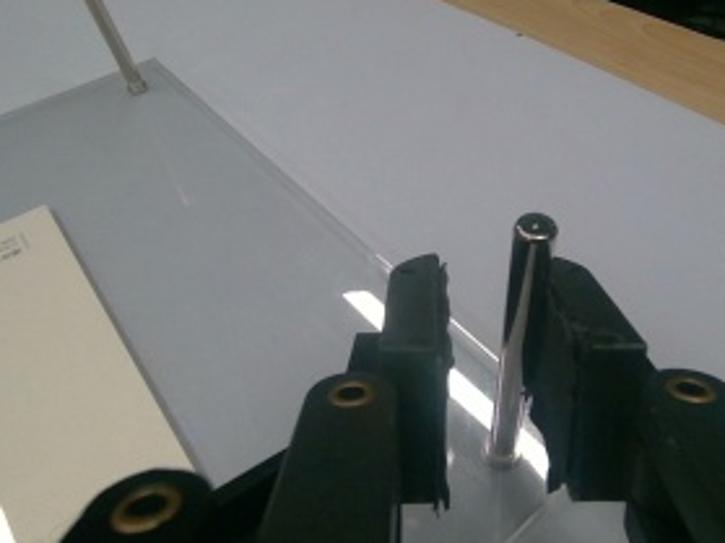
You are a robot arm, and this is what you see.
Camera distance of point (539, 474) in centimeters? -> About 12.3 cm from the camera.
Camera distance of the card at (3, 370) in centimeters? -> About 16.4 cm from the camera.
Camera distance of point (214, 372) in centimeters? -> About 15.5 cm from the camera.
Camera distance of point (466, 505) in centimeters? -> About 12.2 cm from the camera.
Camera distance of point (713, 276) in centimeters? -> About 15.1 cm from the camera.
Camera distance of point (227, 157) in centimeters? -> About 21.8 cm from the camera.
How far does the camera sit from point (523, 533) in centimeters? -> 11.6 cm from the camera.
